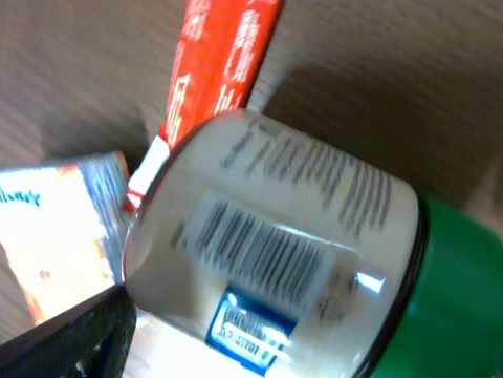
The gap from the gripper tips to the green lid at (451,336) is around 41 mm.
